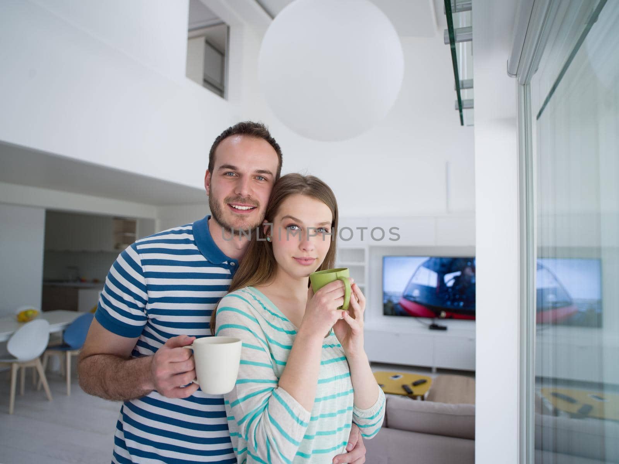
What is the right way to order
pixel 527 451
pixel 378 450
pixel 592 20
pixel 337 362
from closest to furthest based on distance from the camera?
pixel 592 20 → pixel 337 362 → pixel 527 451 → pixel 378 450

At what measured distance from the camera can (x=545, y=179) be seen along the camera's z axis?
42.8 inches

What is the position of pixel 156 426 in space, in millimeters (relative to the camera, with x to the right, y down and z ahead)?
(-413, 526, 1097)

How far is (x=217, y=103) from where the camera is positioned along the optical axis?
196 inches

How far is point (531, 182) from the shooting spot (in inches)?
50.8

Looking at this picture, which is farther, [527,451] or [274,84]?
[274,84]

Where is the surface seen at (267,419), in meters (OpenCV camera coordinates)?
(-0.08, 0.36, 0.78)

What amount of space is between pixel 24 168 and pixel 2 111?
1311 mm

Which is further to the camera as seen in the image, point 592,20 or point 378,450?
point 378,450

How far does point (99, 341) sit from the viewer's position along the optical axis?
1.15m

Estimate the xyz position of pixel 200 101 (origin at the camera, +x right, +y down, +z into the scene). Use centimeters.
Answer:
(-124, -149, 463)

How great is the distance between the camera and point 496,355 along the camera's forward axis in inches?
53.7

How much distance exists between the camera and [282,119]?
2217mm

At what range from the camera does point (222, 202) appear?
115cm

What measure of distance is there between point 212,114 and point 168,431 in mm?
4325

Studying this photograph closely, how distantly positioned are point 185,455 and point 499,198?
1242 mm

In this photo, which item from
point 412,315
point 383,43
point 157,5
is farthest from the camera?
point 412,315

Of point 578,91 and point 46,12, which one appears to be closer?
point 578,91

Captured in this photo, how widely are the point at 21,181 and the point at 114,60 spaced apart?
2.35 metres

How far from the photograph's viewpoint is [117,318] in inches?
44.8

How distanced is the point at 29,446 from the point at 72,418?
51 centimetres

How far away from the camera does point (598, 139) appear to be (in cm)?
69

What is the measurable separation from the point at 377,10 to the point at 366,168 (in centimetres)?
424
